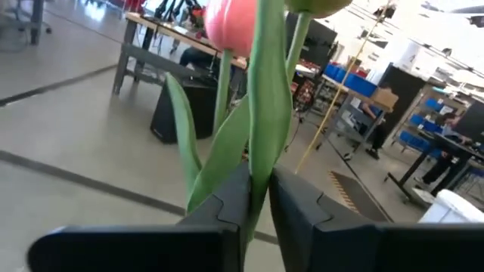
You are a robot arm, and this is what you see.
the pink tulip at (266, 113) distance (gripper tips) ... 3 cm
